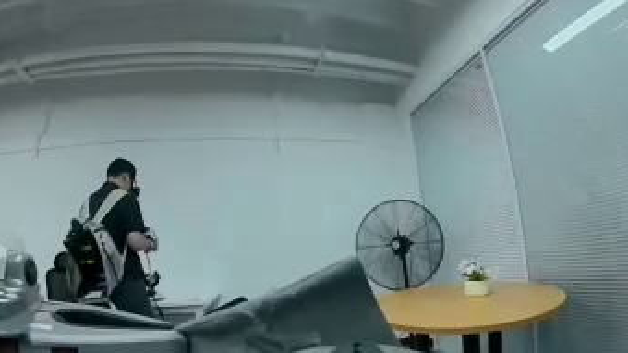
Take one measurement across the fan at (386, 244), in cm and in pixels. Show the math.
Physical size ≈ 75.2 cm
Opposite edges: (357, 244), (442, 244)
Size in pixels = 442 − 357 = 85 px
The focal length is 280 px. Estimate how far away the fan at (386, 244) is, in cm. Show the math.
Distance from the camera = focal length × physical size ÷ size in pixels = 280 × 75.2 ÷ 85 = 247.7 cm
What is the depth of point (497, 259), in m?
1.807
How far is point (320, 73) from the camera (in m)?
2.504
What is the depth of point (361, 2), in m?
2.519
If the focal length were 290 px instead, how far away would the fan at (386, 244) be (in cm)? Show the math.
Distance from the camera = focal length × physical size ÷ size in pixels = 290 × 75.2 ÷ 85 = 256.6 cm
